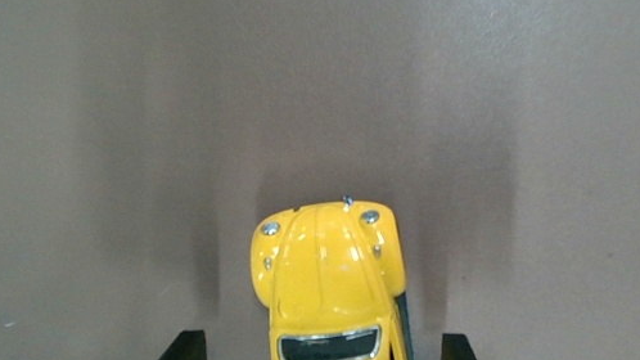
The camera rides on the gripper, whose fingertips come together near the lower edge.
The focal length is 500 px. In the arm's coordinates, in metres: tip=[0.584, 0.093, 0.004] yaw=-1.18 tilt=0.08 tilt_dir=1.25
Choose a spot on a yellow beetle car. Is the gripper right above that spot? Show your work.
Yellow beetle car: pixel (327, 259)
Going straight down, the gripper lands at: (327, 351)
Offset right in the image ~ 0.004 m
Offset up in the image ~ 0.037 m
Image right, in the arm's axes = (cos(yaw), sin(yaw)) = (cos(-1.18), sin(-1.18)) = (0.381, -0.925)
Image up, in the arm's axes = (-sin(yaw), cos(yaw)) = (0.925, 0.381)
Move = offset right * image right + offset up * image up = 0.004 * (0.381, -0.925) + 0.037 * (0.925, 0.381) = (0.036, 0.010) m
Goal = tip + move = (0.584, 0.093) + (0.036, 0.010) = (0.620, 0.103) m
Length of the move = sqrt(0.036**2 + 0.010**2) = 0.037 m
Lined up (within 0.02 m)? 0.037 >= 0.02, so no
